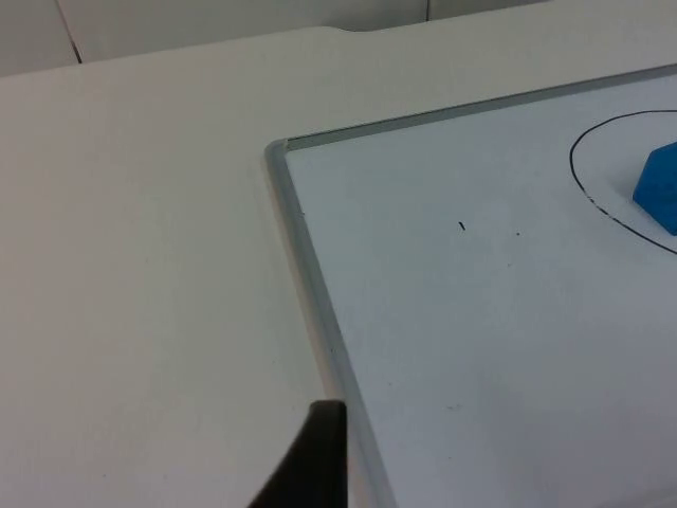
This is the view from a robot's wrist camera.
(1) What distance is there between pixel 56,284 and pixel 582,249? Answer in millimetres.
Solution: Just about 404 mm.
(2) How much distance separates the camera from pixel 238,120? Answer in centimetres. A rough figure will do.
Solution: 63 cm from the camera.
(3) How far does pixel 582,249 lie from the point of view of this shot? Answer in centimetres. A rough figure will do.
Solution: That's 51 cm.
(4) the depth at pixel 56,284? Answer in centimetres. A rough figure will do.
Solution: Its depth is about 50 cm.
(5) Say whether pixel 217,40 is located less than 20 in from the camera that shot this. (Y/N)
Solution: N.
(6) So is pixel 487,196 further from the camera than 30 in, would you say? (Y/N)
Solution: N.
